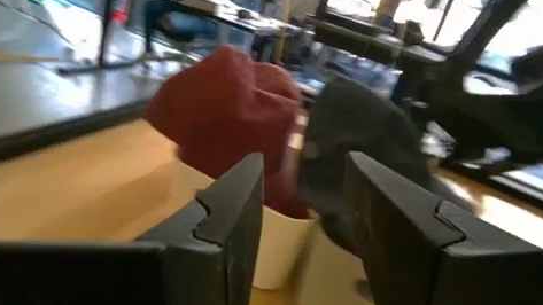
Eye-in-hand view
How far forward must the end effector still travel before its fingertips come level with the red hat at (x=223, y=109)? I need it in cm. 20.1 cm
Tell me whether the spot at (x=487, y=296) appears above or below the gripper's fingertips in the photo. Below
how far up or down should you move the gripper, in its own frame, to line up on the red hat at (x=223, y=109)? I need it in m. Down: 0.055 m
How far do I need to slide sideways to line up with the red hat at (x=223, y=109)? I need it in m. Left: 0.046 m
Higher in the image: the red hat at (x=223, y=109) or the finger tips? The red hat at (x=223, y=109)
